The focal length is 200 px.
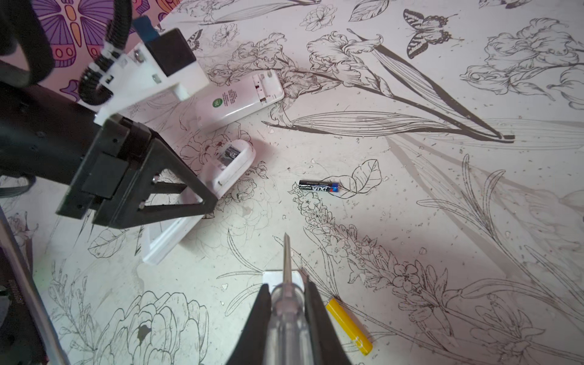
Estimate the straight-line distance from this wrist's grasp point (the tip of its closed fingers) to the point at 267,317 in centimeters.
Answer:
2.5

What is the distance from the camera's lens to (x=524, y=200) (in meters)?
0.183

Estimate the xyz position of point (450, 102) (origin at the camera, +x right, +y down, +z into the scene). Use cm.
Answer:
(18.6, -8.0, 23.4)

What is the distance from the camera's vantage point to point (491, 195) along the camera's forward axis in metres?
0.190

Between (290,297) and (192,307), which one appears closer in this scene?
(290,297)

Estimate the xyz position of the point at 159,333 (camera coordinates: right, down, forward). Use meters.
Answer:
(-0.128, 0.148, 0.208)

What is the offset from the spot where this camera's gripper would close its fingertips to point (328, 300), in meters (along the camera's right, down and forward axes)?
(0.039, 0.053, 0.092)

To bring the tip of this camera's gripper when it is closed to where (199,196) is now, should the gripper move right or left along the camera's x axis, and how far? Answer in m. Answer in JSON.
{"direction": "left", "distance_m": 0.080}

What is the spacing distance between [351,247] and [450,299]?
8.3 centimetres

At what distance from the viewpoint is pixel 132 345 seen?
20.9 cm

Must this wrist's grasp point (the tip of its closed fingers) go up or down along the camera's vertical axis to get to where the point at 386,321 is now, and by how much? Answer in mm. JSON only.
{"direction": "down", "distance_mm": 62}

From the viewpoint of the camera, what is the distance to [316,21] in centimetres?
34.4

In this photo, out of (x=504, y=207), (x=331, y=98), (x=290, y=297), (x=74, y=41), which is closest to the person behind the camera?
(x=290, y=297)

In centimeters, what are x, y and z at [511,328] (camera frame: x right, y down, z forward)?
(16.8, 10.6, 15.4)

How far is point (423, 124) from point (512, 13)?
0.197 m

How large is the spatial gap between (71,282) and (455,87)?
1.690 ft

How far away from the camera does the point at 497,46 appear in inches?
9.80

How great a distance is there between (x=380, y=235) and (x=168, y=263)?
231 mm

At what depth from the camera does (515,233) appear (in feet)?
0.575

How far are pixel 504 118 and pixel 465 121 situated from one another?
3.5 centimetres

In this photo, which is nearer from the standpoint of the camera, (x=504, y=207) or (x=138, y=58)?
(x=138, y=58)

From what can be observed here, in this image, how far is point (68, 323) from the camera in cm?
23.4

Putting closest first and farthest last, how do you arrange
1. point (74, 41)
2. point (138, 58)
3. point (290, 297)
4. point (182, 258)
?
point (290, 297)
point (138, 58)
point (182, 258)
point (74, 41)

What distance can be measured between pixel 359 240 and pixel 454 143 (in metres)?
0.140

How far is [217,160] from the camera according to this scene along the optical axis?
228 millimetres

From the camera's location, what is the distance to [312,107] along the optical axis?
0.276 m

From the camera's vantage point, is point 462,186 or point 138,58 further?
point 462,186
